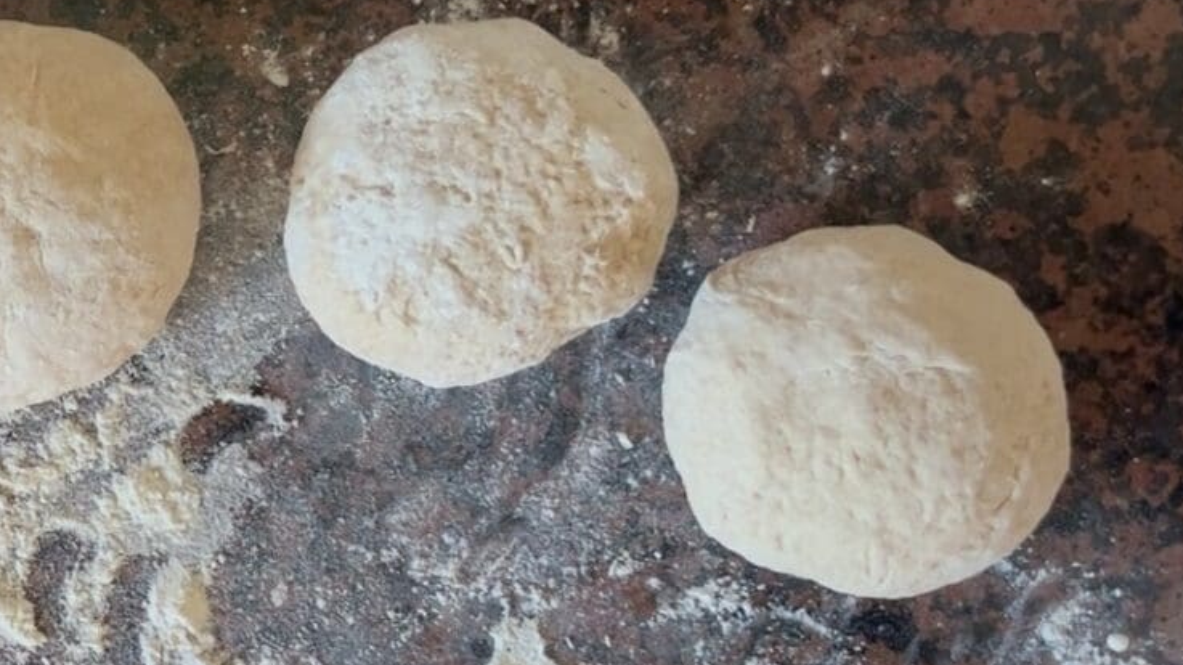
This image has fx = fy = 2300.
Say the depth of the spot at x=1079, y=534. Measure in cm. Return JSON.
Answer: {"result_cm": 48.7}
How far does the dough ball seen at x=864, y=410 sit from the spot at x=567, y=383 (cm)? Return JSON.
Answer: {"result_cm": 7.5}
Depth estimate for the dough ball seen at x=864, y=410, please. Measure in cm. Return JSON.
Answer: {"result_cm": 44.2}
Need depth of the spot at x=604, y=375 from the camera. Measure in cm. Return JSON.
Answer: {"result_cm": 49.4}
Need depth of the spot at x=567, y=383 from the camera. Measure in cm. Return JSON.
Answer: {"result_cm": 49.4}
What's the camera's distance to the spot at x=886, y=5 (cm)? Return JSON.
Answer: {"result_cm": 48.6}
